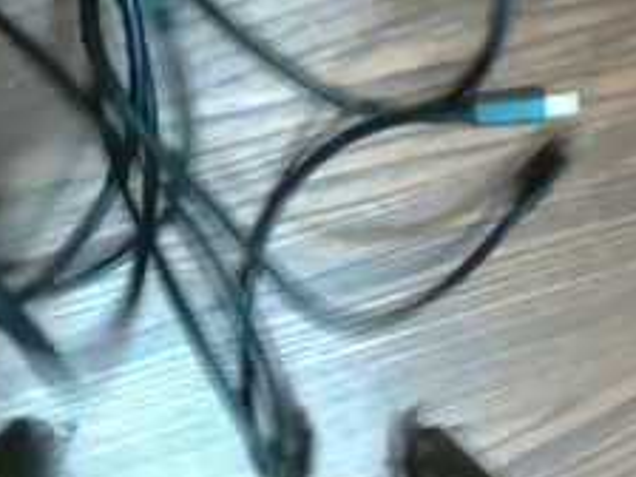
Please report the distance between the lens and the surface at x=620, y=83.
33.4 cm
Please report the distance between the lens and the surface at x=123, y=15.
27.2 cm
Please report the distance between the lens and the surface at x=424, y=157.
32.3 cm
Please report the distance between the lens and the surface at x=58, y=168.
28.5 cm
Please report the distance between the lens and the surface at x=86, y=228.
29.6 cm
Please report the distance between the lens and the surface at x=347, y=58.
30.0 cm
